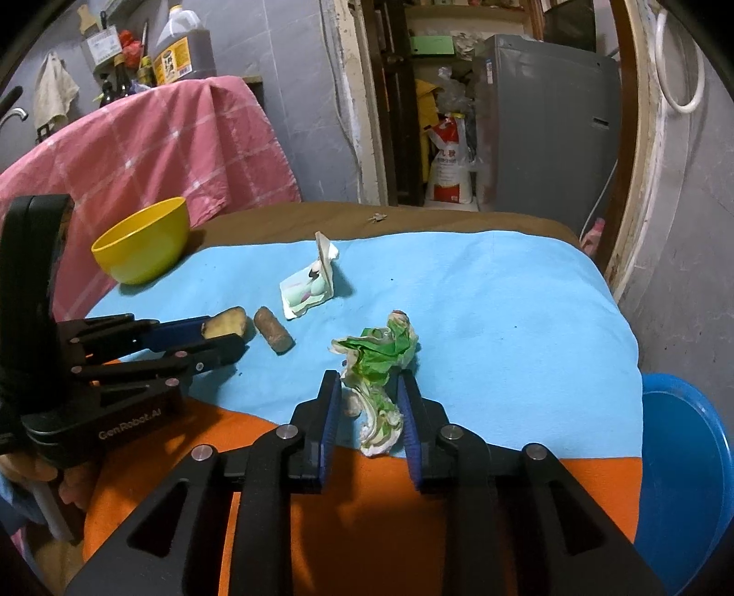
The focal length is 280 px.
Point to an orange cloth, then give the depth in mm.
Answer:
[404, 500], 82 mm

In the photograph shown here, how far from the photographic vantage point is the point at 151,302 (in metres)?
0.221

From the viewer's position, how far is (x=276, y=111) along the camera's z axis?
54.1 cm

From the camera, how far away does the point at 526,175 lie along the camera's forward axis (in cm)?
79.0

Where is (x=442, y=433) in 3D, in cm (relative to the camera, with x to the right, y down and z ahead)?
(2.3, 3.8, 7.5)

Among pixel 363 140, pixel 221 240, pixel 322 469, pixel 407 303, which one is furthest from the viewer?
pixel 363 140

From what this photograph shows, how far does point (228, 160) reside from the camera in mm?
442

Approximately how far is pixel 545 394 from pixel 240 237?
28.9 centimetres

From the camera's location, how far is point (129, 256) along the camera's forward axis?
21.4 cm

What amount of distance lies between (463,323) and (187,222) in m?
0.310

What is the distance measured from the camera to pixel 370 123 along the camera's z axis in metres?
0.542

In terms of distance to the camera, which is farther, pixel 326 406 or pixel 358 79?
pixel 358 79

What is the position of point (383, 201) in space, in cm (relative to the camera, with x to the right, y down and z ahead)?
(5.1, -27.0, 69.6)

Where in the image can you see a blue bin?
[684, 463]

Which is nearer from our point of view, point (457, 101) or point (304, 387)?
point (304, 387)

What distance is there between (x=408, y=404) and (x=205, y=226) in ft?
1.200

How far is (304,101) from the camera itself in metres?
0.516

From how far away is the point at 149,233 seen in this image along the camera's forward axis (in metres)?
0.219

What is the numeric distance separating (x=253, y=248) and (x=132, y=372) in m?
0.170
